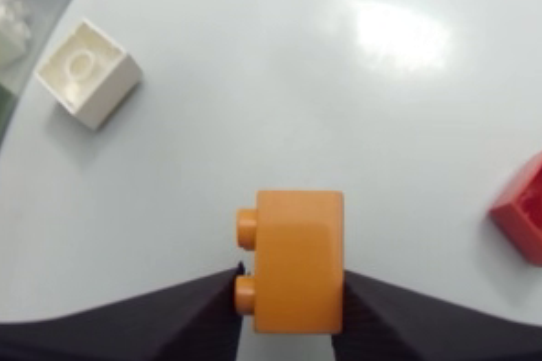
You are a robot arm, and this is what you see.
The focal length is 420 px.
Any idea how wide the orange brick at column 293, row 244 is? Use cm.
2.1cm.
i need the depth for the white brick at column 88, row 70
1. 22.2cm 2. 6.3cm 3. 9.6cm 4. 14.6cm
4.
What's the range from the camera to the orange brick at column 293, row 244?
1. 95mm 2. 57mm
1.
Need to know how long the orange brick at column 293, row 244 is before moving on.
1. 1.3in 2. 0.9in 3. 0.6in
1.
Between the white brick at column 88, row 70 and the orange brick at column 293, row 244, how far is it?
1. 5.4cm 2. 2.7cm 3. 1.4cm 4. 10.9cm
4.
